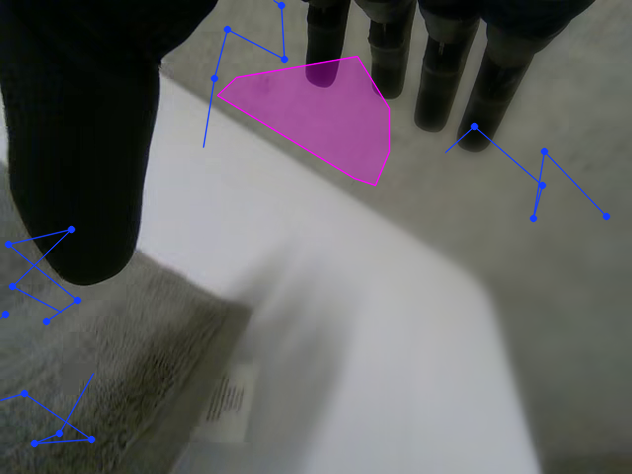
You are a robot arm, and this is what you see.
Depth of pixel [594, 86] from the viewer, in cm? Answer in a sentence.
It's roughly 46.8 cm from the lens.
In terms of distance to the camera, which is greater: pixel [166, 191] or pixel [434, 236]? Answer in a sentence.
I'd go with pixel [434, 236].
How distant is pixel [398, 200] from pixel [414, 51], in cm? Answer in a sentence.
They're about 20.4 cm apart.
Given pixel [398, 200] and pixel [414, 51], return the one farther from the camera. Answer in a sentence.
Pixel [398, 200] is the farther one.
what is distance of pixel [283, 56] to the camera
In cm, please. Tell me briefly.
54.6 cm, roughly.
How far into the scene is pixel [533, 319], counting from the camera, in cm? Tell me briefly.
Maybe 60.4 cm.
